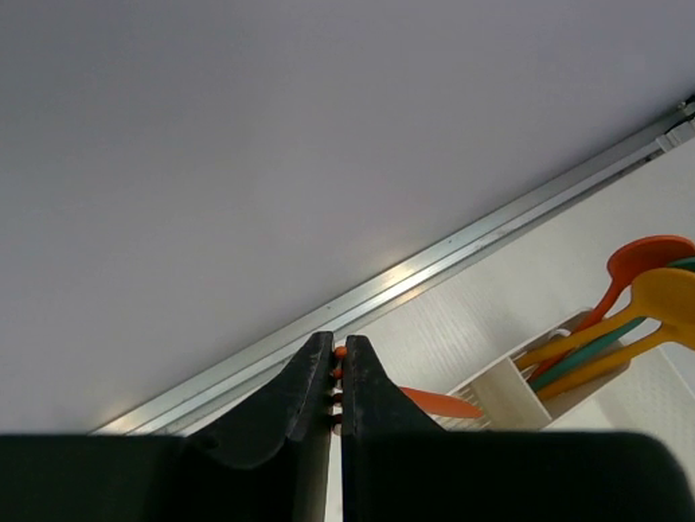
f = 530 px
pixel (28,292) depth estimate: 203 mm
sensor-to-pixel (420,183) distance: 321 mm
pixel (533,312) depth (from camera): 439 mm
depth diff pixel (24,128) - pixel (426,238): -303 mm
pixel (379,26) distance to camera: 171 mm
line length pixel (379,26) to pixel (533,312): 328 mm
